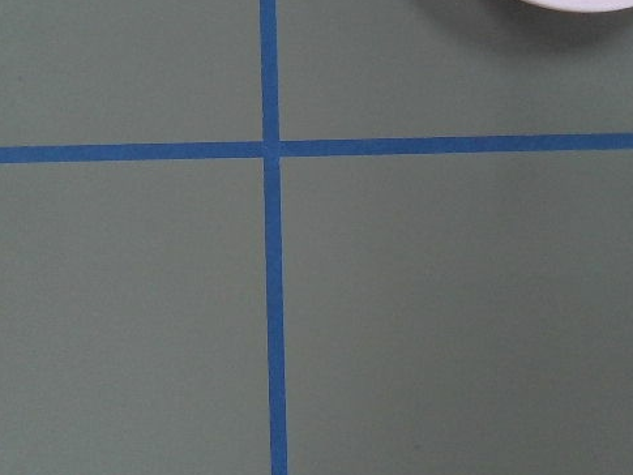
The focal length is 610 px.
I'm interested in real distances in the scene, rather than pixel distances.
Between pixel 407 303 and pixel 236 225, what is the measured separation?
0.381 feet

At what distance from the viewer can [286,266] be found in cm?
37.3

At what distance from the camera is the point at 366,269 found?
14.74 inches

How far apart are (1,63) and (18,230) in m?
0.104

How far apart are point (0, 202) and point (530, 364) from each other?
341mm

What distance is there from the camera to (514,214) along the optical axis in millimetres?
378

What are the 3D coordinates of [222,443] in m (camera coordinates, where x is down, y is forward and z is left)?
(0.126, 0.368, 0.057)

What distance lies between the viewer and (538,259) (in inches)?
14.86

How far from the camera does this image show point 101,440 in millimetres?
366

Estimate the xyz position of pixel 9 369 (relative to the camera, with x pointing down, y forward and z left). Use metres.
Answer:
(0.081, 0.366, 0.187)

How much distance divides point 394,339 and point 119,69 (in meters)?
0.238

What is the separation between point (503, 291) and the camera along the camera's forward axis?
1.235 feet

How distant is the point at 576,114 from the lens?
381 mm

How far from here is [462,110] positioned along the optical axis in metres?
0.379

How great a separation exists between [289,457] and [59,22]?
0.303 metres

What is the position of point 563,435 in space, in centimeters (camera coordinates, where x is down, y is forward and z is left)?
(12.2, 37.4, -15.2)

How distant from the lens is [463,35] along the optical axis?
380 millimetres

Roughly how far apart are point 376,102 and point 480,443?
0.220m
